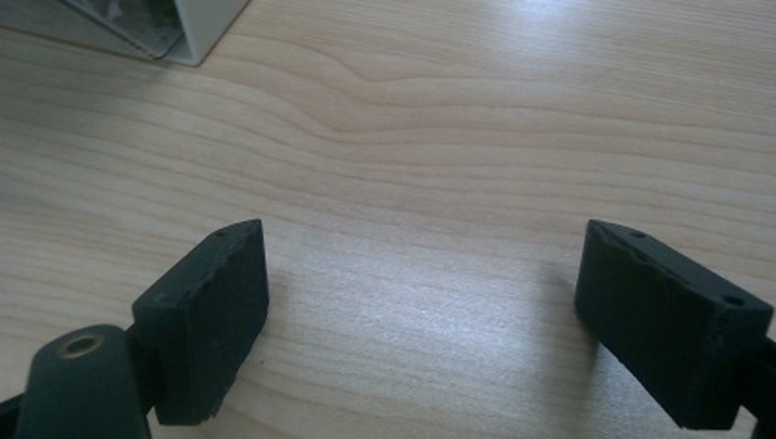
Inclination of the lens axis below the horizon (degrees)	62
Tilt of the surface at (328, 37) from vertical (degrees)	90
